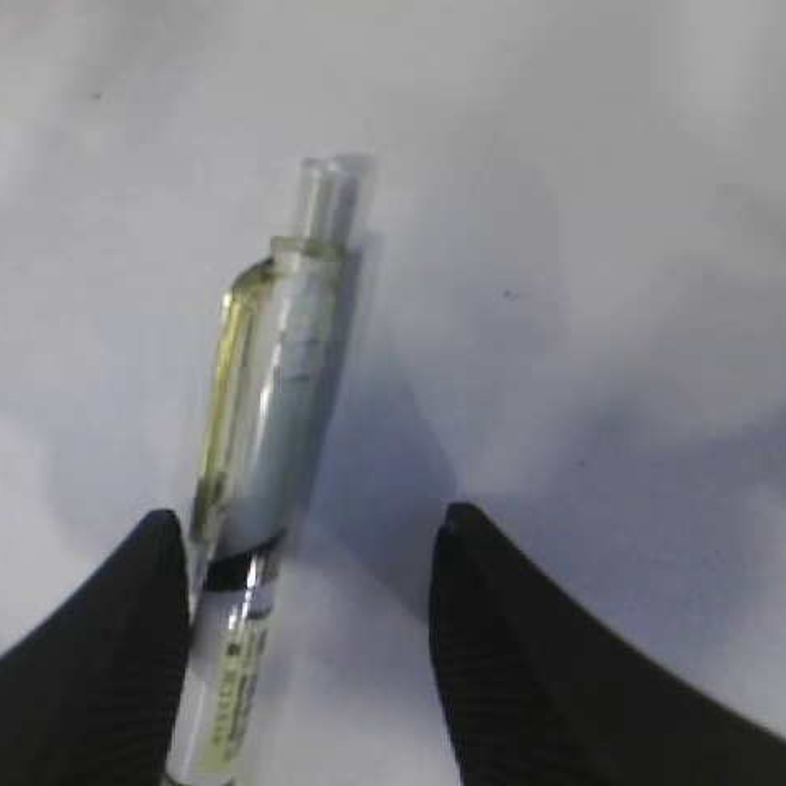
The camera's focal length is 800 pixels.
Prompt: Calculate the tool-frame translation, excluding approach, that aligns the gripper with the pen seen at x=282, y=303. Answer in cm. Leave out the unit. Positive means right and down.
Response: (-0.3, -3.3)

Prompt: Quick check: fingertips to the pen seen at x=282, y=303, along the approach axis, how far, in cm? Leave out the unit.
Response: 0.8

